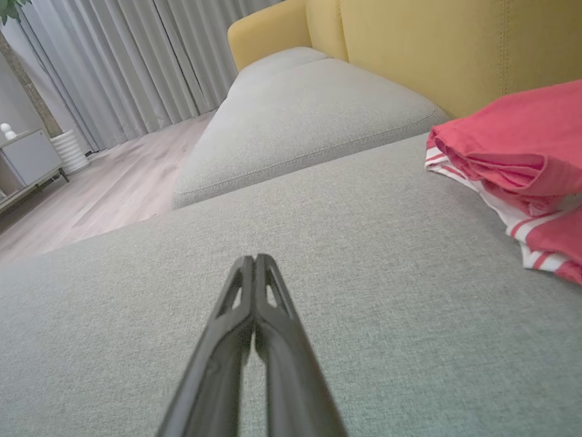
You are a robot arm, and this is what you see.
<question>How far is the surface at column 183, row 325 from me, looking through this camera?</question>
<answer>Its depth is about 9.0 inches.</answer>
<question>From this vantage point, how far off is the surface at column 525, row 331?</question>
<answer>Its depth is about 6.8 inches.</answer>
<question>Looking at this photo, what's the depth of the surface at column 290, row 265?</question>
<answer>That's 10.0 inches.</answer>
<question>Could you figure out which of the surface at column 168, row 65 and the surface at column 353, row 45 is farther away?</question>
<answer>It's the surface at column 168, row 65.</answer>
<question>Give the depth of the surface at column 280, row 195 relative to the camera.</question>
<answer>About 14.7 inches from the camera.</answer>
